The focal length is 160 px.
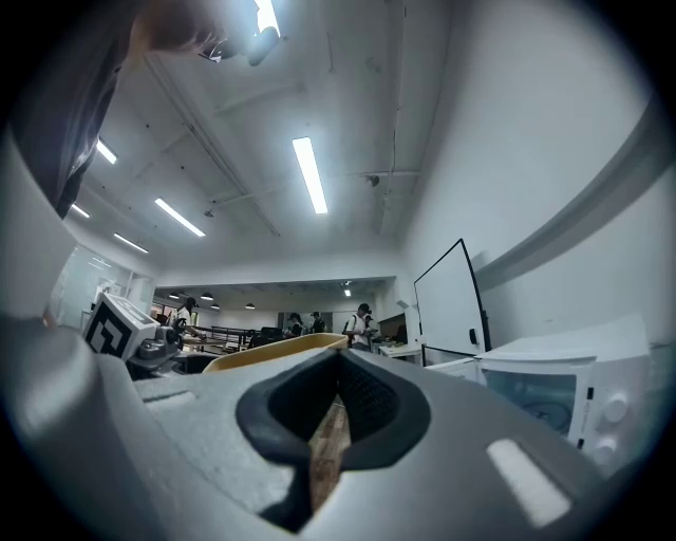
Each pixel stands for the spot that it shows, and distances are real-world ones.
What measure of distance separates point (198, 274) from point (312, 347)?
17.549 ft

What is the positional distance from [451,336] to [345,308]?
4460 millimetres

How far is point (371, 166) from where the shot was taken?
2110 millimetres

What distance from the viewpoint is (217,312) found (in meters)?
5.657

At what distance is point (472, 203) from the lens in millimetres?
1072

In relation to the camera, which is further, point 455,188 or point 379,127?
point 379,127

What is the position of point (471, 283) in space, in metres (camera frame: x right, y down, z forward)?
(0.987, 0.103, 0.991)

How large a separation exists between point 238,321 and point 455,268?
6865mm

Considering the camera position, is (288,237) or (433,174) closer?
(433,174)

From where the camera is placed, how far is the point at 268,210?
3.012 metres

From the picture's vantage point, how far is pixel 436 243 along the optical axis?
181.4 centimetres

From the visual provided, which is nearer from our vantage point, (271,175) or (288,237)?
(271,175)

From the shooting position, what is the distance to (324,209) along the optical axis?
2379 mm

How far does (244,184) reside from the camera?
7.606ft

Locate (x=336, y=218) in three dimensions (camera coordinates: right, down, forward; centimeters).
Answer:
(-6.1, -109.0, 327.4)

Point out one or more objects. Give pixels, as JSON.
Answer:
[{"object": "microwave", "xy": [560, 386]}]

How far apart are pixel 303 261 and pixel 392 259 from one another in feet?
6.453

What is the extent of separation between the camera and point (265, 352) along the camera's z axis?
22.0cm
